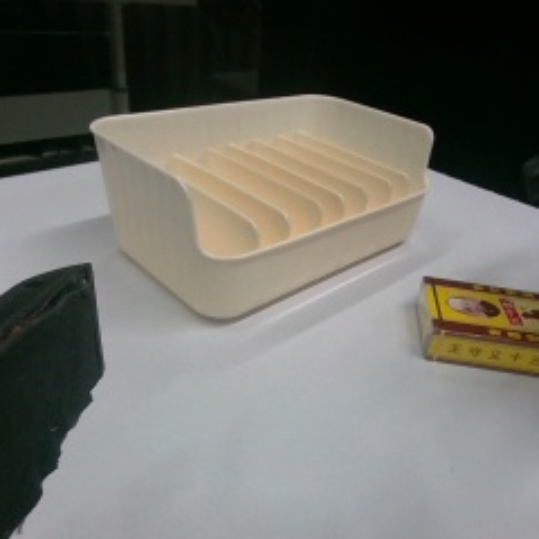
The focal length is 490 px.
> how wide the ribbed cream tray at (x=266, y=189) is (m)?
0.241 m, roughly.
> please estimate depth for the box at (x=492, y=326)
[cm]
The camera is 28.2 cm from the box at (x=492, y=326).
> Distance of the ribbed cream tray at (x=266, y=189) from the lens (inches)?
Roughly 13.3 in.
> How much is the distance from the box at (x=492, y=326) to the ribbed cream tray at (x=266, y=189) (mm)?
I'd say 170 mm.
